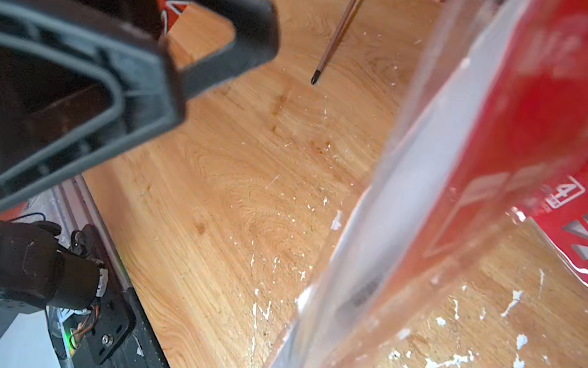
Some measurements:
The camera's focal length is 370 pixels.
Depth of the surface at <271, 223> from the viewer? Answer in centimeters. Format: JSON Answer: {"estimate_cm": 39.4}
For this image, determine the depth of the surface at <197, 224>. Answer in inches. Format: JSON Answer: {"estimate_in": 17.6}
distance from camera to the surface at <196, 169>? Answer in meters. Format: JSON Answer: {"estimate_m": 0.487}
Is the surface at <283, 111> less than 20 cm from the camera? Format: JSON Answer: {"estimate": false}
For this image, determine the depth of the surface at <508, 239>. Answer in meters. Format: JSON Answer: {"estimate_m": 0.279}
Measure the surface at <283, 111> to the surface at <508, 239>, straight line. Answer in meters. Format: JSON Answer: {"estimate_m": 0.268}
